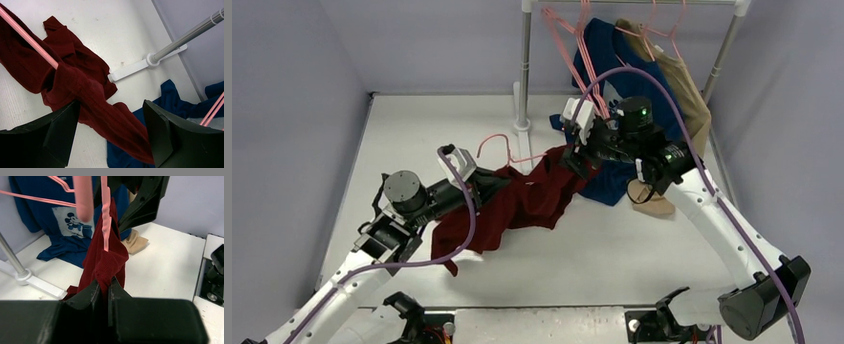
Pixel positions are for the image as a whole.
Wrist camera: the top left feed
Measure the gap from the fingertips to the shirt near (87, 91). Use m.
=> ~0.03 metres
